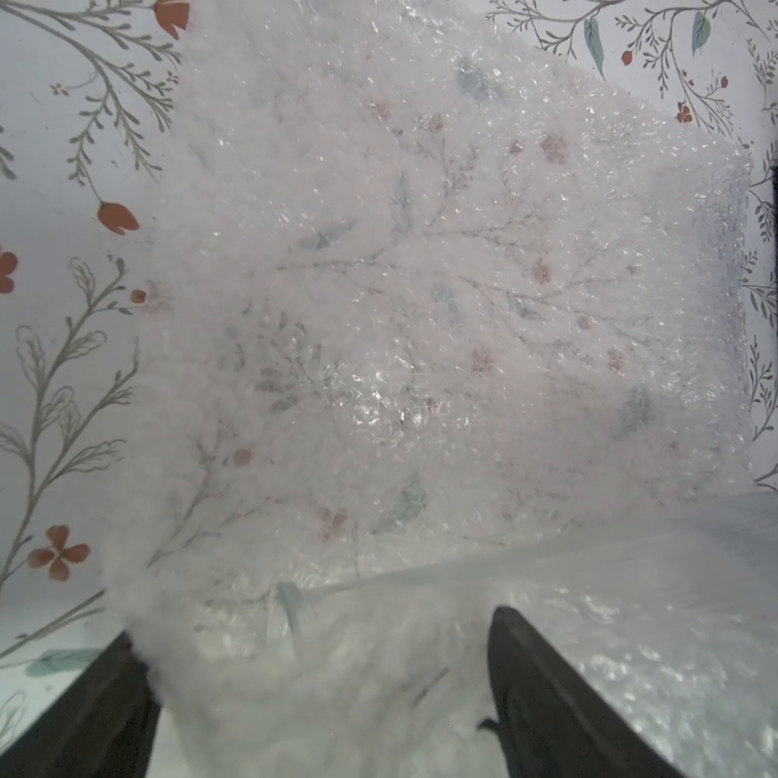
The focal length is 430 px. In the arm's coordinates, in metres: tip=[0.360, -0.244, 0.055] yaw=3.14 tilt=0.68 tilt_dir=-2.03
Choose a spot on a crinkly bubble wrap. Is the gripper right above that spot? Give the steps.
Crinkly bubble wrap: at (443, 336)
Going straight down, the gripper lands at: (289, 568)
Error right in the image: about 0.058 m
Error up in the image: about 0.077 m
Image right, in the arm's axes = (cos(yaw), sin(yaw)) = (cos(3.14), sin(3.14)) = (-1.000, 0.002)
Image up, in the arm's axes = (-sin(yaw), cos(yaw)) = (-0.002, -1.000)
Move = error right * image right + error up * image up = 0.058 * (-1.000, 0.002) + 0.077 * (-0.002, -1.000) = (-0.058, -0.077) m
Goal = tip + move = (0.360, -0.244) + (-0.058, -0.077) = (0.302, -0.321) m
Length of the move = sqrt((-0.058)^2 + (-0.077)^2) = 0.096 m
Lined up (within 0.02 m)? 0.096 >= 0.02, so no
